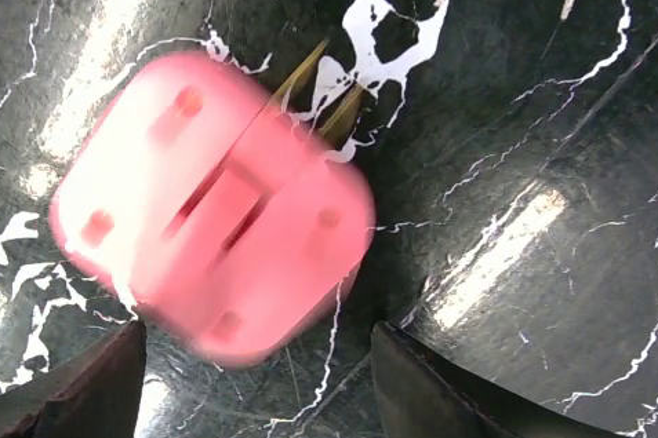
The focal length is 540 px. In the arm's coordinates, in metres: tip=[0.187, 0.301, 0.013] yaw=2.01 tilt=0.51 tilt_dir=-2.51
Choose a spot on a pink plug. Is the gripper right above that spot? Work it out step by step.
Pink plug: at (217, 226)
Spot straight below the gripper: (256, 336)
Error right in the image ≈ -0.007 m
Error up in the image ≈ 0.037 m
Image right, in the arm's axes = (cos(yaw), sin(yaw)) = (cos(2.01), sin(2.01)) = (-0.425, 0.905)
Image up, in the arm's axes = (-sin(yaw), cos(yaw)) = (-0.905, -0.425)
Move = error right × image right + error up × image up = -0.007 × (-0.425, 0.905) + 0.037 × (-0.905, -0.425) = (-0.031, -0.022) m
Goal = tip + move = (0.187, 0.301) + (-0.031, -0.022) = (0.156, 0.279) m
Distance to move = √((-0.031)² + (-0.022)²) = 0.038 m
Lined up (within 0.02 m)? 0.038 ≥ 0.02, so no
